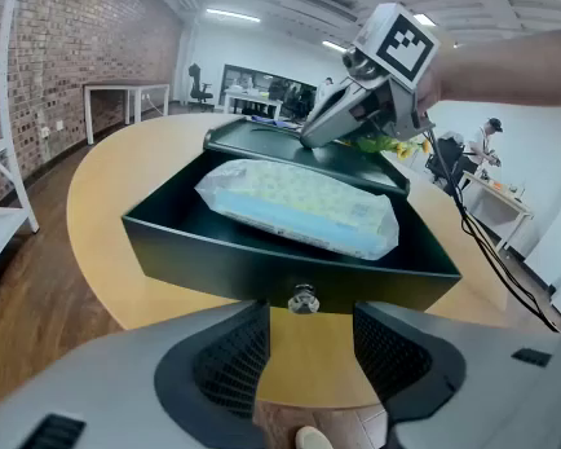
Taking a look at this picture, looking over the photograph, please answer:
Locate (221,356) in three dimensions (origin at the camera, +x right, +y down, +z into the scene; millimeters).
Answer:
(-26, 55, 75)

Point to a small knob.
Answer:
(304, 298)

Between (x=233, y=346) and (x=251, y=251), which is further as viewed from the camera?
(x=251, y=251)

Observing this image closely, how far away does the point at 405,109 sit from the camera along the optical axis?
142mm

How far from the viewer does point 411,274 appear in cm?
11.5

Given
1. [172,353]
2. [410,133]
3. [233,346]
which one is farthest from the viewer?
[410,133]

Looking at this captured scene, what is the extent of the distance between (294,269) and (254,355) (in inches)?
2.10

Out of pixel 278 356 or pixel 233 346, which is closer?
pixel 233 346

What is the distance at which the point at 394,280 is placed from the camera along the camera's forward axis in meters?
0.12

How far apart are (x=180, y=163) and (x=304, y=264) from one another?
0.918ft

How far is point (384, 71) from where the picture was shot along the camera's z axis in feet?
0.41

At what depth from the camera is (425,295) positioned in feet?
0.42

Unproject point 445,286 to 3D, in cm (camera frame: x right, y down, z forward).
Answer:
(13.0, 5.5, 12.3)

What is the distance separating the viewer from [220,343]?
0.07 m

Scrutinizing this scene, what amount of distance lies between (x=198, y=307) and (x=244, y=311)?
0.209 ft

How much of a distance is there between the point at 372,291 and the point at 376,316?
3.9 centimetres

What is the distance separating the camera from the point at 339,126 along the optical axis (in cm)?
17.6

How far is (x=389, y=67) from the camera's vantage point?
119 mm
